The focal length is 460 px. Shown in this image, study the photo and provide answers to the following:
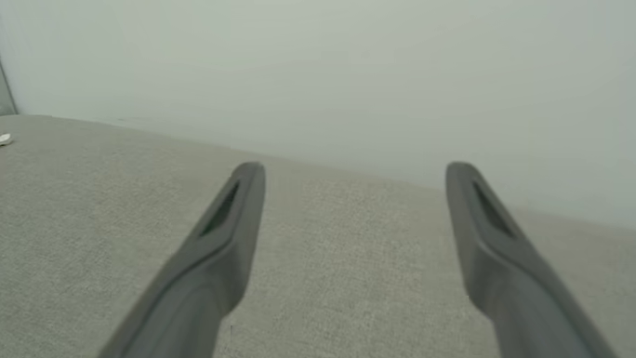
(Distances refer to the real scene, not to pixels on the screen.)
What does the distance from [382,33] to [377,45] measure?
1.8 cm

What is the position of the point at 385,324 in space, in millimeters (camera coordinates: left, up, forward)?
(-45, -97, 305)

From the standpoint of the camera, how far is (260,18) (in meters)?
0.656

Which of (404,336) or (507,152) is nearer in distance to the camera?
(404,336)

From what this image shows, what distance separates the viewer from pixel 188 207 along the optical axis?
1.392 ft

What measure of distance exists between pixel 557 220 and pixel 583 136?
18.6 centimetres

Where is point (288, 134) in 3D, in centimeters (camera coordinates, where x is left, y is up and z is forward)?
(4.8, 7.3, 73.1)

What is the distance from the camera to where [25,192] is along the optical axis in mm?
450

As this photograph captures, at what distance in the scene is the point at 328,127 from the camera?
694 millimetres

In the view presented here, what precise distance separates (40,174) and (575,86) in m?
0.612

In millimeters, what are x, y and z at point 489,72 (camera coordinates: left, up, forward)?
(-220, 137, 563)

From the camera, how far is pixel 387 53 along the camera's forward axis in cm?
60.5

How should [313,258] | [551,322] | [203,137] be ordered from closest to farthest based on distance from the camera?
[551,322] < [313,258] < [203,137]

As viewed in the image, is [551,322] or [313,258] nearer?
[551,322]

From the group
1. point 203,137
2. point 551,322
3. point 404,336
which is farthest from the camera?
point 203,137

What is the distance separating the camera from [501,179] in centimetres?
61.9

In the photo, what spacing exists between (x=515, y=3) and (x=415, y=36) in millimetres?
128

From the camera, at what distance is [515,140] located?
0.589 m

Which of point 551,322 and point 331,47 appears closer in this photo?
point 551,322

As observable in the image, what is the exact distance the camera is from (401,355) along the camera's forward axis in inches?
11.22

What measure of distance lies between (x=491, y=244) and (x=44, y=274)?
14.12 inches

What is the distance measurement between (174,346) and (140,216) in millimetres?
370

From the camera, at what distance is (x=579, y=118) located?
0.543m
